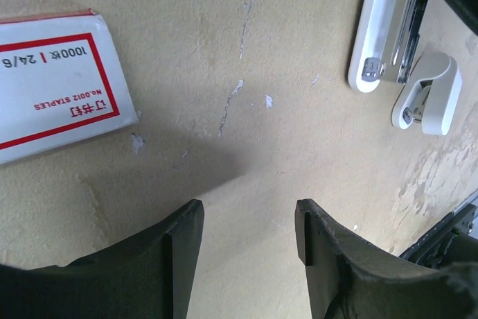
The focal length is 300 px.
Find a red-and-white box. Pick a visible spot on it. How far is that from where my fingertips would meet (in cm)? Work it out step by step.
Where the fingertips would meet: pixel (253, 205), depth ~ 14.8 cm
Red-and-white box: pixel (51, 100), depth ~ 8.9 cm
Forward = object depth - fingertip depth = 8.9 - 14.8 = -5.9 cm
Right of the fingertips ~ -5.8 cm
Down from the fingertips ~ -4.2 cm
Distance = sqrt(forward**2 + right**2 + down**2) = sqrt((-5.9)**2 + (-5.8)**2 + (-4.2)**2) = 9.3 cm
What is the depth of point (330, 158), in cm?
21.4
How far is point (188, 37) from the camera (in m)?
0.125
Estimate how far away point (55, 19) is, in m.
0.084
